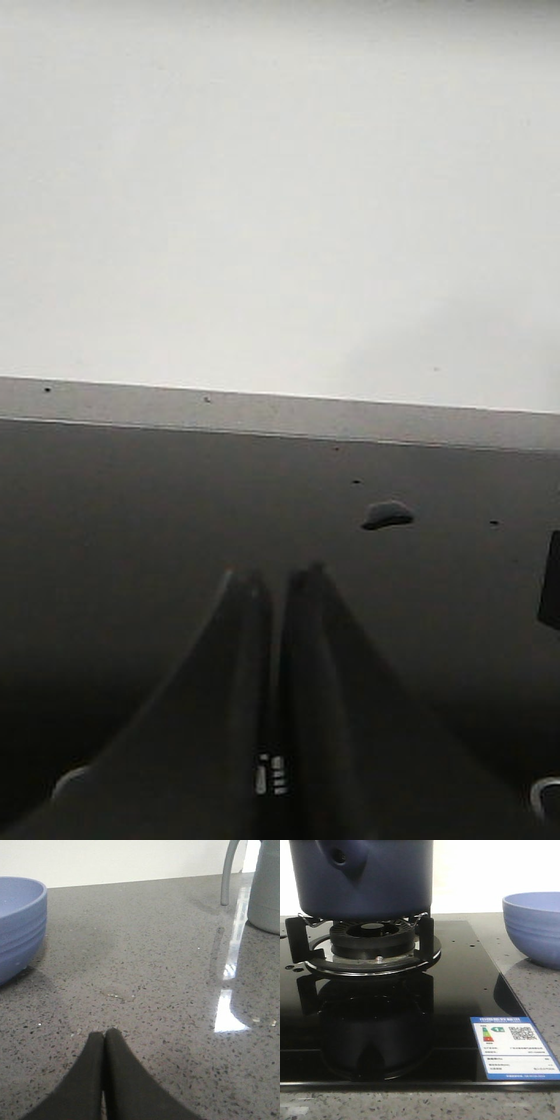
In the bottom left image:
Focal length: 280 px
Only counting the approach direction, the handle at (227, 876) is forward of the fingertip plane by 24.5 cm.
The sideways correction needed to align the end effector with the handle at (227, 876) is 14.0 cm to the right.
